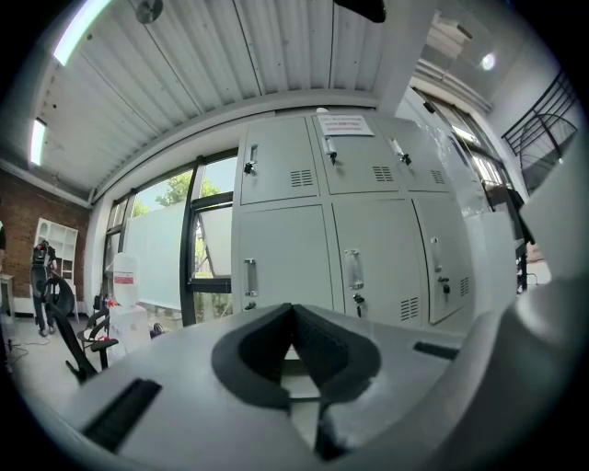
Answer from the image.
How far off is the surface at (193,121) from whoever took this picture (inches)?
42.5 inches
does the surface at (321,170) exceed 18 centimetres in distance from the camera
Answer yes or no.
Yes
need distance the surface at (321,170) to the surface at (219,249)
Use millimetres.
1302 millimetres
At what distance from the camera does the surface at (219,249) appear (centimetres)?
133.9 centimetres
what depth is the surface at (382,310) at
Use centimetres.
32.2 centimetres
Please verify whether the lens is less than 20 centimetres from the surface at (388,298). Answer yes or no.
No
